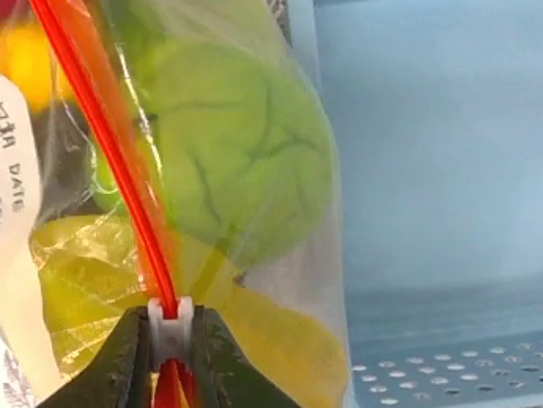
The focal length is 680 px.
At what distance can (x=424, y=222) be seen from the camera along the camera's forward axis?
0.390 metres

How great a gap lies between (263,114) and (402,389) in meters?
0.200

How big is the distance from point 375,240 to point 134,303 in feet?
0.824

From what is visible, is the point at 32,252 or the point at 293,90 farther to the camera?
the point at 293,90

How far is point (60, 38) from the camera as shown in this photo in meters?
0.140

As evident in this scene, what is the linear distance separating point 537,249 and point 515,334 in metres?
0.049

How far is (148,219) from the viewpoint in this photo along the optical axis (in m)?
0.143

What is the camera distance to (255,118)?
0.570ft

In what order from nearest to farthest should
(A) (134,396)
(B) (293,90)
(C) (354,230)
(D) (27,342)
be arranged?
(A) (134,396)
(D) (27,342)
(B) (293,90)
(C) (354,230)

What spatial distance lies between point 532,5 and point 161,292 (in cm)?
33.1

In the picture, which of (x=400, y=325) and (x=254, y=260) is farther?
(x=400, y=325)

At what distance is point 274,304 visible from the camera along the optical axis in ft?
0.545

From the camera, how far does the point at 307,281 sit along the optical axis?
177 mm

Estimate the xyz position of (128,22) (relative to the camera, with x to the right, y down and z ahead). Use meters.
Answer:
(-0.034, -0.042, 0.158)

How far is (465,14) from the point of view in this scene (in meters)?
0.392

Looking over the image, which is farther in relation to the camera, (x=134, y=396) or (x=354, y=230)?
(x=354, y=230)

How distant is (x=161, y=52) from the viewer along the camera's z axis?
161 millimetres

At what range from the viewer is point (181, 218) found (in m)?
0.153

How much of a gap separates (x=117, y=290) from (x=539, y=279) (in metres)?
0.310

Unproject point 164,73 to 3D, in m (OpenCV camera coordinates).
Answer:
(-0.026, -0.031, 0.160)

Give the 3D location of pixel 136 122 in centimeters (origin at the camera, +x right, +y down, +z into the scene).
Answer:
(-3.1, -1.8, 15.2)

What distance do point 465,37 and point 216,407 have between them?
1.123 feet

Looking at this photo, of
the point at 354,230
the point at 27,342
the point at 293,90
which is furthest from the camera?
the point at 354,230
